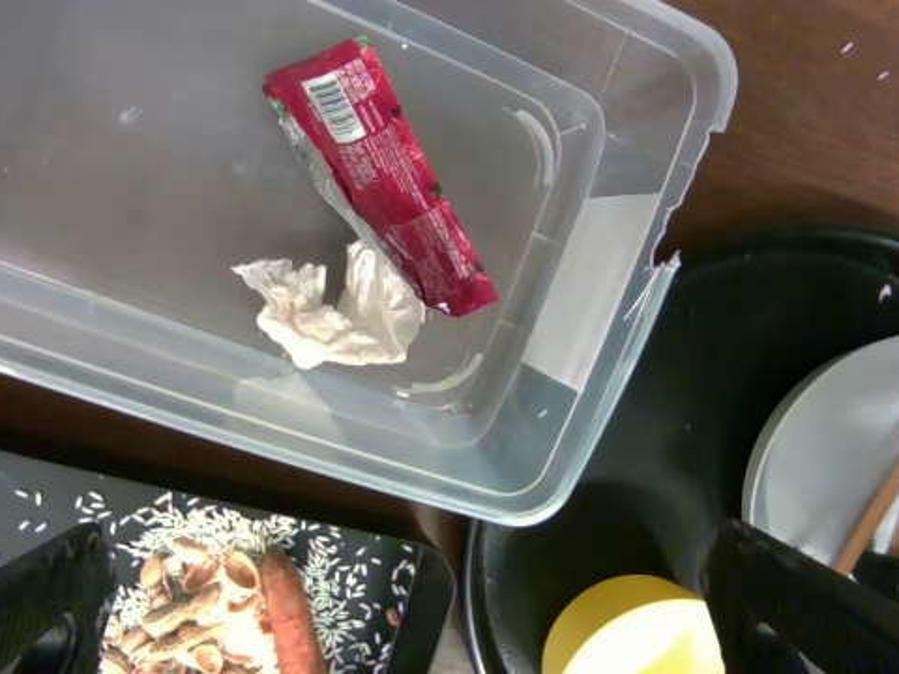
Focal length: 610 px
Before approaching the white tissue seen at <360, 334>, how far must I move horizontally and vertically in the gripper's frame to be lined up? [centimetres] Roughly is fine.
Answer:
left by 2, down by 5
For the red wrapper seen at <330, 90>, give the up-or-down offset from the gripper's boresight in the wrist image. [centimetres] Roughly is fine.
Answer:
up by 5
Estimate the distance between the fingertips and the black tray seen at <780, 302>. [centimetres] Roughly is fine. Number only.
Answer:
32
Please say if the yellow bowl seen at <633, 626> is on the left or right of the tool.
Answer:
right
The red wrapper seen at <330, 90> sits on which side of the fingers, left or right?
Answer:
left
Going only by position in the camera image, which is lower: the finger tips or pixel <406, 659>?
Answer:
pixel <406, 659>
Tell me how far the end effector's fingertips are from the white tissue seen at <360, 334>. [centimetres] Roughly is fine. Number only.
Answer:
18
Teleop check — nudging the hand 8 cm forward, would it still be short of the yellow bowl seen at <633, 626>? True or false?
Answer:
true
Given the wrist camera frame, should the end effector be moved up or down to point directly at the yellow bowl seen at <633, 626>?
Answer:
down
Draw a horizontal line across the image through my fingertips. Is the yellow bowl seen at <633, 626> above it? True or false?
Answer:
false
